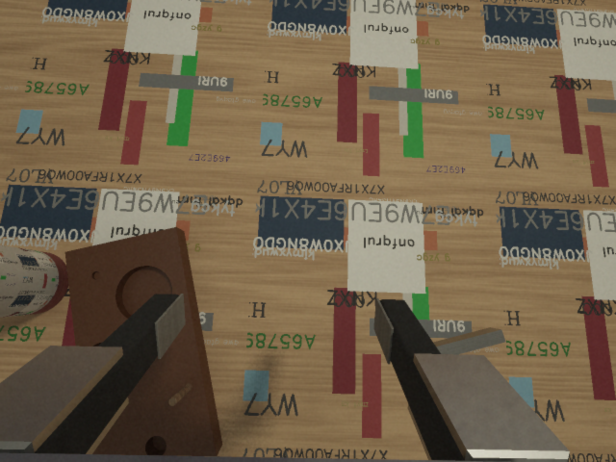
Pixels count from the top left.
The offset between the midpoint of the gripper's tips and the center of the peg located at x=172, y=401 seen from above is 4.5 inches.
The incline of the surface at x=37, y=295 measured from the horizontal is 90°.
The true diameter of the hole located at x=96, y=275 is 0.3 inches.
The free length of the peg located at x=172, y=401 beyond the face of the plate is 1.5 inches.
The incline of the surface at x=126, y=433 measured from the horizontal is 0°.
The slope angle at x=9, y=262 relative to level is 90°.
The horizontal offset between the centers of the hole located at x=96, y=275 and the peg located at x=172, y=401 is 5.3 inches.
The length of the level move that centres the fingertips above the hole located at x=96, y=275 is 7.1 inches.
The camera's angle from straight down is 11°.
